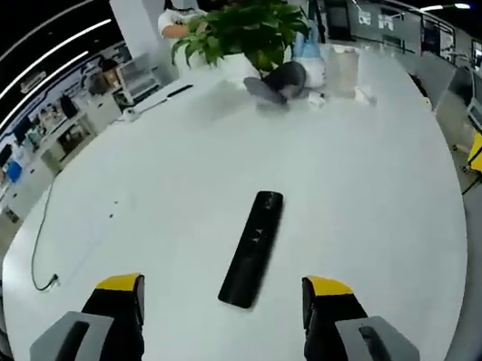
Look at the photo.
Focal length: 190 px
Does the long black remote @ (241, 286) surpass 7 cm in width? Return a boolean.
False

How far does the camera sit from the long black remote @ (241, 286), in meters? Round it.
About 0.18 m.

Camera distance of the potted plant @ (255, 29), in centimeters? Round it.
Maybe 35 cm.

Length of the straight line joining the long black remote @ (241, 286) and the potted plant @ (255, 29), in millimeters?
Best guess: 502 mm.

